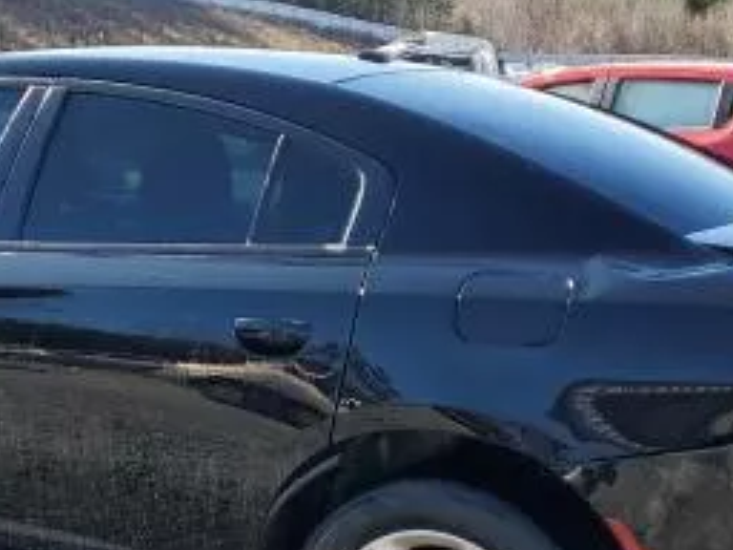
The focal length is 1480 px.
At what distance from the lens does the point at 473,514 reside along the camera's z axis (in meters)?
3.03

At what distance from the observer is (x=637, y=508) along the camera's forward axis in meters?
2.91

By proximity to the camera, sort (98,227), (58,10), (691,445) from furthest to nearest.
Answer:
1. (58,10)
2. (98,227)
3. (691,445)

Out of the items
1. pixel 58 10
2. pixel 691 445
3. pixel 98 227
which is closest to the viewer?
pixel 691 445

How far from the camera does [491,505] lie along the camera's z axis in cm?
303

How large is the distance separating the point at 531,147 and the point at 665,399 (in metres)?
0.75

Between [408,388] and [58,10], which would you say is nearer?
[408,388]

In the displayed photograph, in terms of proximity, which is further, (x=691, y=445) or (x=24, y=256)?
(x=24, y=256)

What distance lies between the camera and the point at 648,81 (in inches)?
442

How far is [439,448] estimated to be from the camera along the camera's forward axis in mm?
3132

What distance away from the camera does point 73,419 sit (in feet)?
11.3

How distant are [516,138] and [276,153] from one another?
21.6 inches

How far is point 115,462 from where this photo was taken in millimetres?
3426

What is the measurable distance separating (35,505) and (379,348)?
1.03 m

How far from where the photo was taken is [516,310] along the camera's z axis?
3062 millimetres

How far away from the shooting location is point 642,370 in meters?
2.92

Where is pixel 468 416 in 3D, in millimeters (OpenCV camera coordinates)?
(207, 291, 3033)

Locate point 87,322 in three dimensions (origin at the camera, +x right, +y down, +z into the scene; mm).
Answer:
(-656, 110, 3443)

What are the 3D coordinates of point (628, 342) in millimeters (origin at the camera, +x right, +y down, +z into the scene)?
(510, 135, 2942)

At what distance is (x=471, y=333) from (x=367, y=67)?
1012mm

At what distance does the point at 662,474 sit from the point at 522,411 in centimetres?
30

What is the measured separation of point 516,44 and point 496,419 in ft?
228

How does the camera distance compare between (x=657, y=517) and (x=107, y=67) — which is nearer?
(x=657, y=517)
